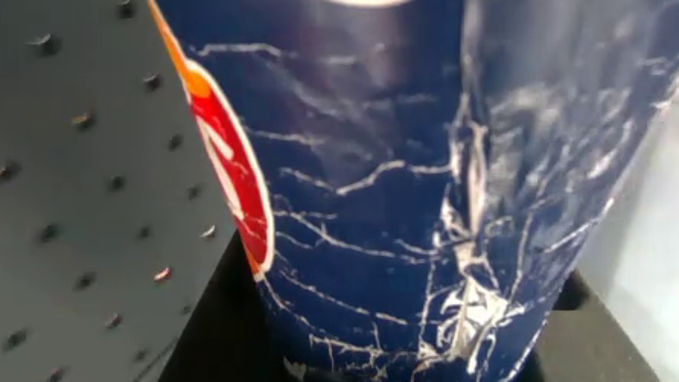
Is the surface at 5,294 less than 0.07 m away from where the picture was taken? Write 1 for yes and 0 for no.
0
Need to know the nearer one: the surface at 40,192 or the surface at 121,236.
Closer: the surface at 40,192
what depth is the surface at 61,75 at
Close to 0.131 m.
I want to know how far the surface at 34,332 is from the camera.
Roughly 0.153 m.
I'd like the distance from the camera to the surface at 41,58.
Estimated at 0.124 m.
